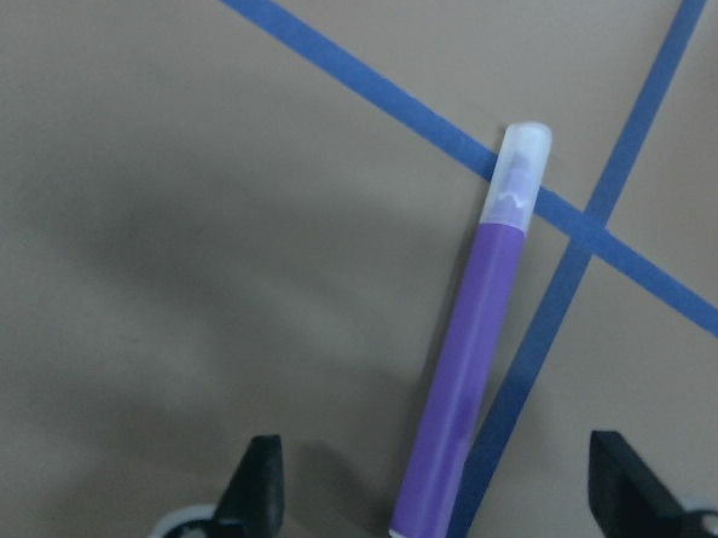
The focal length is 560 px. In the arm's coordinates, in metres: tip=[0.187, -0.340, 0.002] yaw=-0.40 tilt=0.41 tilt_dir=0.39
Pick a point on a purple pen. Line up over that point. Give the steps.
Purple pen: pixel (470, 357)
Spot straight below the gripper: (429, 449)
Offset right in the picture ~ 0.014 m
Offset up in the picture ~ 0.026 m
Picture right, in the arm's axes = (cos(yaw), sin(yaw)) = (cos(-0.40), sin(-0.40)) = (0.921, -0.389)
Picture up, in the arm's axes = (-sin(yaw), cos(yaw)) = (0.389, 0.921)
Move = offset right * picture right + offset up * picture up = 0.014 * (0.921, -0.389) + 0.026 * (0.389, 0.921) = (0.023, 0.018) m
Goal = tip + move = (0.187, -0.340) + (0.023, 0.018) = (0.210, -0.322) m
Distance to move = sqrt(0.023**2 + 0.018**2) = 0.029 m
Lined up to begin with (within 0.02 m)? 0.029 >= 0.02, so no
